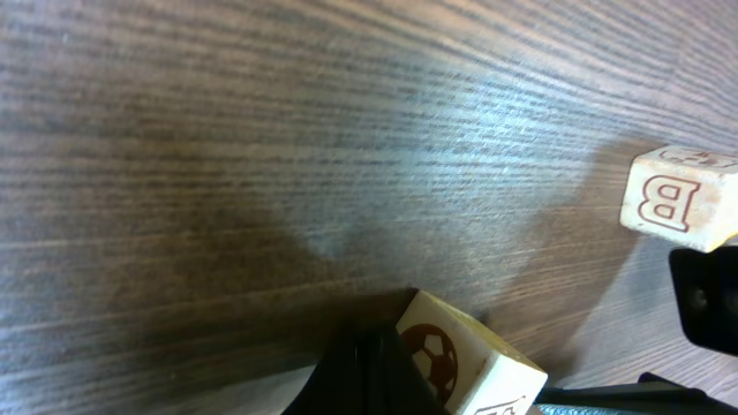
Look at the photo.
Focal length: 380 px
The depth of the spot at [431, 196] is 0.097 m.
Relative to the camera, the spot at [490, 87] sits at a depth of 0.095 m.
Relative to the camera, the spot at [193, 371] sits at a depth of 0.079 m.
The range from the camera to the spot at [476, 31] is 0.088 m.
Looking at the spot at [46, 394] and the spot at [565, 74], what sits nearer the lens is the spot at [46, 394].
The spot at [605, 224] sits 0.150 m from the camera.
